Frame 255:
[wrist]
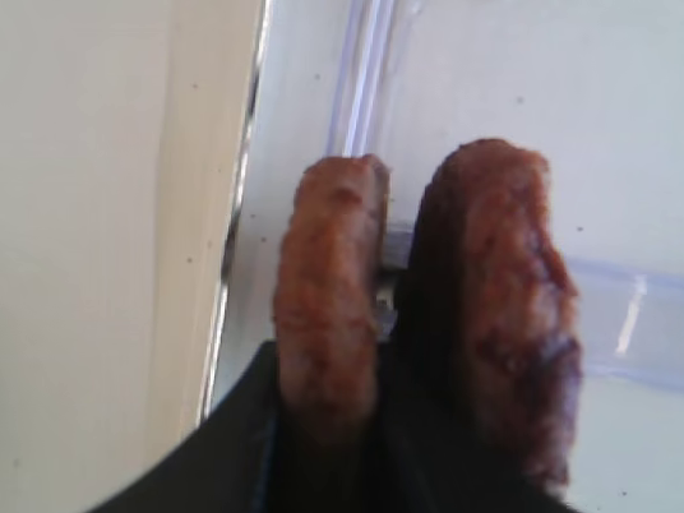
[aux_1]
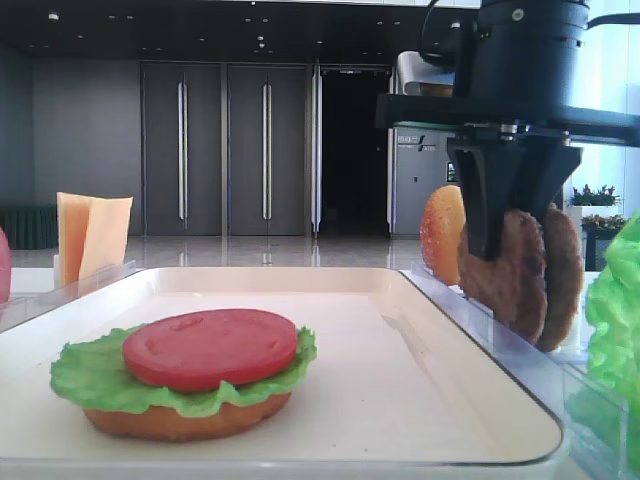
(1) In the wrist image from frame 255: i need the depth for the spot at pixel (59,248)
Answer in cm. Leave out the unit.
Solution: 17.7
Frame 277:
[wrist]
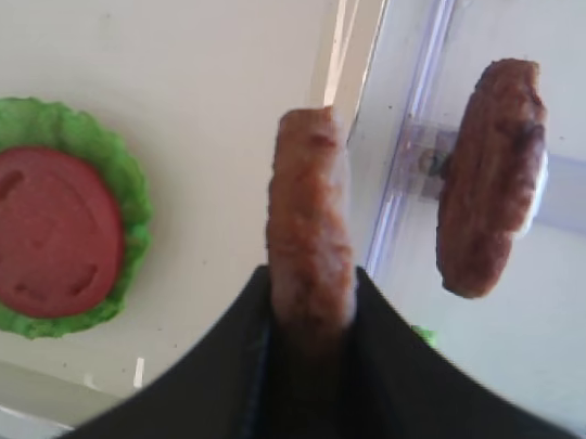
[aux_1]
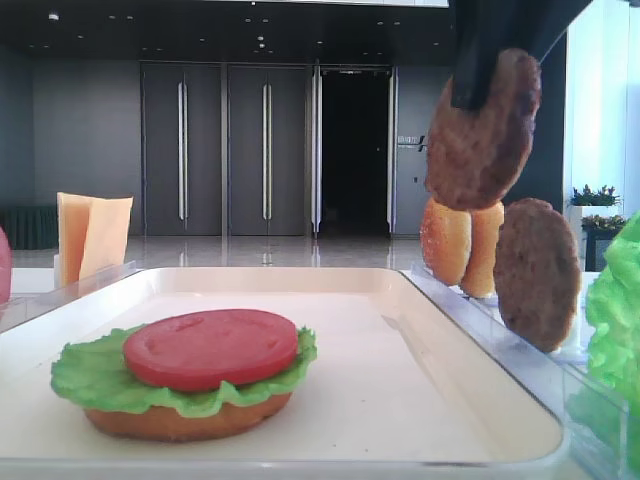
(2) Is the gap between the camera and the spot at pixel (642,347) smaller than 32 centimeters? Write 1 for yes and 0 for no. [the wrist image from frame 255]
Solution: 1
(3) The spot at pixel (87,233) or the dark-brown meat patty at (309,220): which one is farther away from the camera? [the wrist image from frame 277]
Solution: spot at pixel (87,233)
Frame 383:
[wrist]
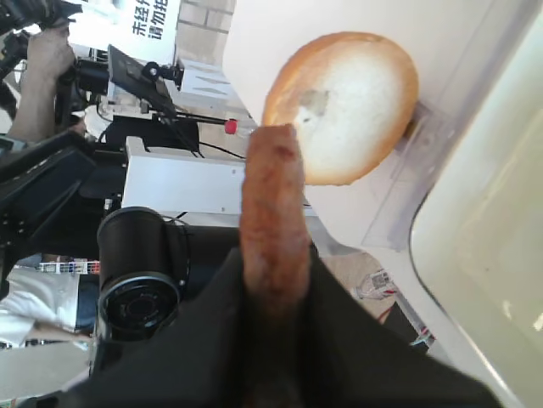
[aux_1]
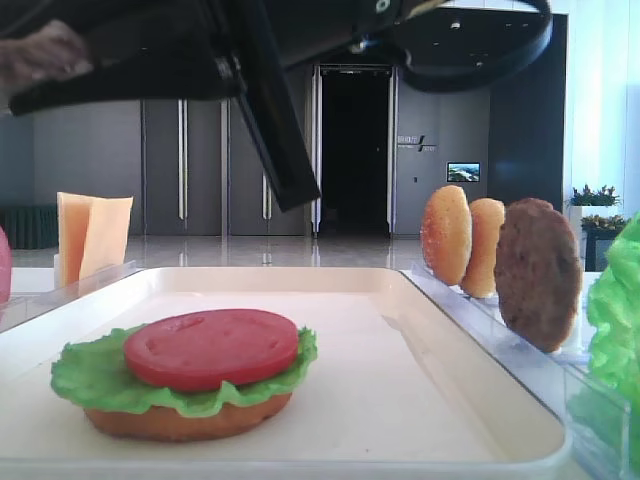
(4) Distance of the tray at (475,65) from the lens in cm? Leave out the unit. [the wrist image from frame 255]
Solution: 16.7
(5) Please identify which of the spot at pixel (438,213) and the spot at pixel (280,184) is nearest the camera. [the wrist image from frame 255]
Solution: spot at pixel (438,213)
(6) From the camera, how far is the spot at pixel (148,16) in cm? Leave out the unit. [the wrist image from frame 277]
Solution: 25.6
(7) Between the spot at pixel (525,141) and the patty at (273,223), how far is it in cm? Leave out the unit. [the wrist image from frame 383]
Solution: 17.0
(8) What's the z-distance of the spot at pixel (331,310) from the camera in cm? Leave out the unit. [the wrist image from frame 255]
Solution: 9.0
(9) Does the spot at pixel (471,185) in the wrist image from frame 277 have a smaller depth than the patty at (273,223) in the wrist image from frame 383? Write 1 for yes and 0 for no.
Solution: 0
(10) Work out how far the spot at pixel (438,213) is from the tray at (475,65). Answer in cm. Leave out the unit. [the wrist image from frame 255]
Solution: 6.0
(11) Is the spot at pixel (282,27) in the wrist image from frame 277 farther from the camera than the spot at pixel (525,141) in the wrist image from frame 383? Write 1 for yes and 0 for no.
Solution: 1
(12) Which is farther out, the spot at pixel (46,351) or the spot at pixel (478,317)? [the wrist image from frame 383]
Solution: spot at pixel (46,351)
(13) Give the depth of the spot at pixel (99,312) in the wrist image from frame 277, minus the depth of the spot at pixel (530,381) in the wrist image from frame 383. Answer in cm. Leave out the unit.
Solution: 8.6
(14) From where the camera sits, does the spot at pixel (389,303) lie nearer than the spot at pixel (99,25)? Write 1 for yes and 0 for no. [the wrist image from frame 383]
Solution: 1
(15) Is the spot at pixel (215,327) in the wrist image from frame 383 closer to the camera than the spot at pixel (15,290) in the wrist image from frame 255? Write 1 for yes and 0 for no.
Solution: 1
